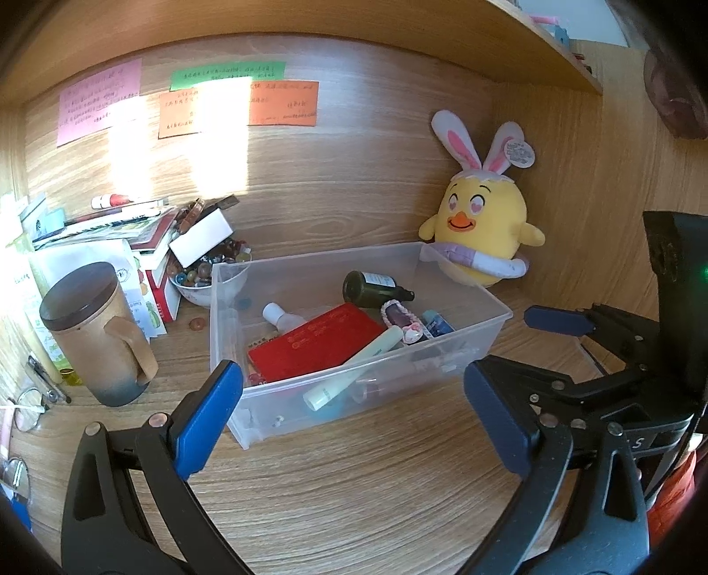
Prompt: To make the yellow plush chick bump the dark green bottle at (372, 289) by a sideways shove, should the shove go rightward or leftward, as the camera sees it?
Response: leftward

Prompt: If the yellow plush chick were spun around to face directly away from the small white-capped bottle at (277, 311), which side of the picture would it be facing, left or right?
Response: right

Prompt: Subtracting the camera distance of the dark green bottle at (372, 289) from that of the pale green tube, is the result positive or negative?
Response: negative

